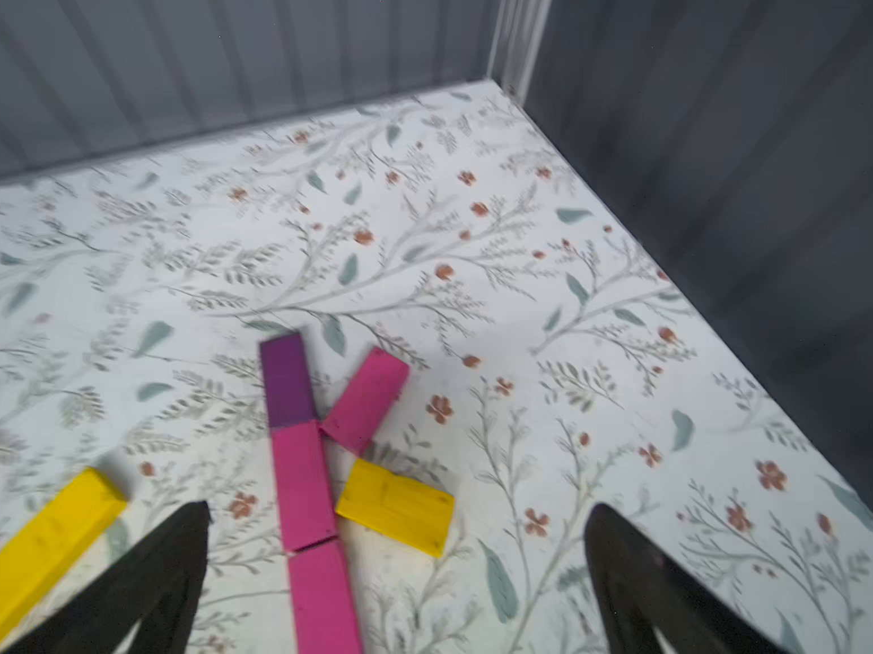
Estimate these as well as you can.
Figure out the distance from the fingertips to the slanted pink block at (x=357, y=415).
[A] 0.141 m [B] 0.066 m [C] 0.097 m [D] 0.045 m
A
